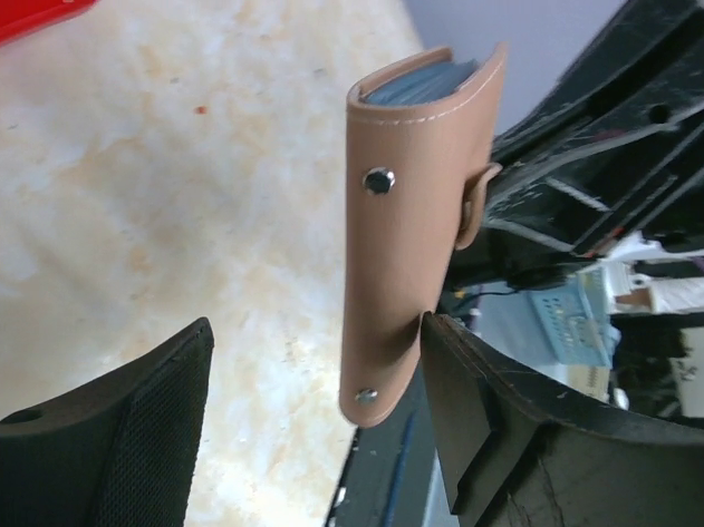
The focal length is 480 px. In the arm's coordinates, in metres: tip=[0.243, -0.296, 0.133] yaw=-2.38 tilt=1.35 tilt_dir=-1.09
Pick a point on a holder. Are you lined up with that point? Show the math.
Holder: at (412, 220)
Going straight down, the gripper lands at: (323, 326)
Error right in the picture ~ -0.016 m, ignoring height (the point only appears right of the landing spot because of the viewpoint)
Error up in the picture ~ 0.018 m
Picture right, in the arm's axes = (cos(yaw), sin(yaw)) = (cos(-2.38), sin(-2.38)) = (-0.724, -0.690)
Picture up, in the arm's axes = (-sin(yaw), cos(yaw)) = (0.690, -0.724)
Move = error right * picture right + error up * picture up = -0.016 * (-0.724, -0.690) + 0.018 * (0.690, -0.724) = (0.024, -0.002) m
Goal = tip + move = (0.243, -0.296) + (0.024, -0.002) = (0.267, -0.298) m
Distance to move = sqrt(0.024**2 + (-0.002)**2) = 0.024 m
Lined up (within 0.02 m)? 0.024 >= 0.02, so no
